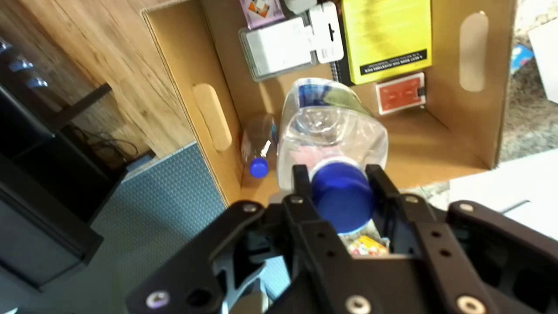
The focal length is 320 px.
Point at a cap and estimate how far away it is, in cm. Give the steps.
Pixel: (342, 199)
Opposite edges: (325, 164), (359, 229)
Size in pixels = √((359 − 325)² + (229 − 164)²) = 73 px
Actual size ≈ 3.7 cm
Distance from the camera = focal length × actual size / size in pixels = 320 × 3.7 / 73 = 16.2 cm
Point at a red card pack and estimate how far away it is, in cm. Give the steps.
Pixel: (399, 93)
Opposite edges: (376, 100), (425, 87)
Size in pixels = √((425 − 376)² + (100 − 87)²) = 51 px
Actual size ≈ 9.6 cm
Distance from the camera = focal length × actual size / size in pixels = 320 × 9.6 / 51 = 60.2 cm
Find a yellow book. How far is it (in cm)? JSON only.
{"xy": [387, 31], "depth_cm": 55.2}
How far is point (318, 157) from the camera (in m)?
0.192
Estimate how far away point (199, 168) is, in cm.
175.9
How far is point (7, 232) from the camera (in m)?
0.978
